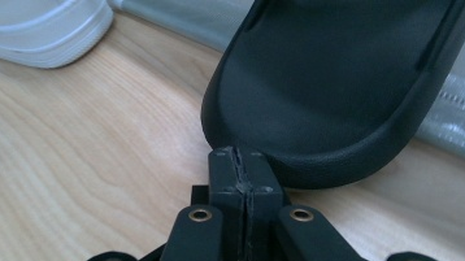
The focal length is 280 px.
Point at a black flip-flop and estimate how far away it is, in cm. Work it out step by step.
Pixel: (333, 69)
Edges: (205, 94), (437, 94)
Span in the image = 437 − 205 = 232 px
Real span ≈ 8.4 cm
Depth = focal length × real span / span in the image = 280 × 8.4 / 232 = 10.1 cm
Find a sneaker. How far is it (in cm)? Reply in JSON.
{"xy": [34, 33], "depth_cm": 20.0}
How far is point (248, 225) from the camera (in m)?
0.079
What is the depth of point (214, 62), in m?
0.190
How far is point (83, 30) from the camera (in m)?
0.212
